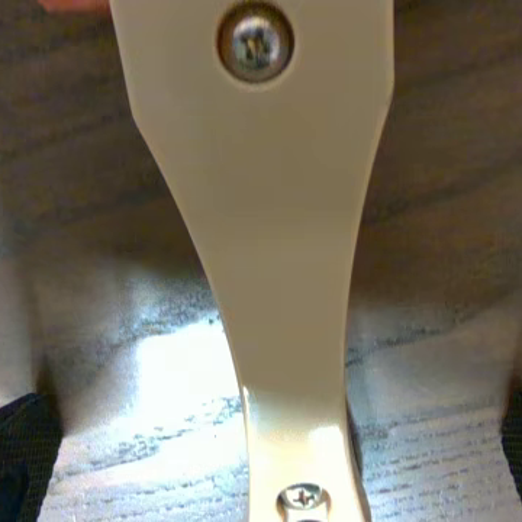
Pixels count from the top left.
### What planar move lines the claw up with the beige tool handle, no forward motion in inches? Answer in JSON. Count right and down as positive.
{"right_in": -0.1, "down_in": -2.3}

